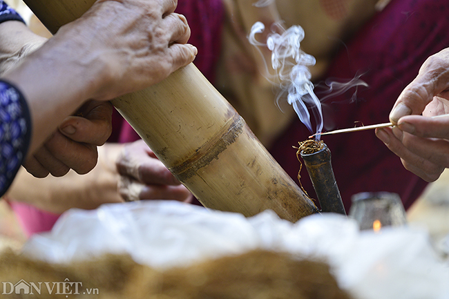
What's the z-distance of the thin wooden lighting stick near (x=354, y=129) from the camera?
436mm
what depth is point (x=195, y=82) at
399mm
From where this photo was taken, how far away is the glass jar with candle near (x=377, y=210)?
433mm
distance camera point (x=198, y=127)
392mm
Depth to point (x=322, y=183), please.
417mm
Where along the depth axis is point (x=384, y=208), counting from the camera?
432mm
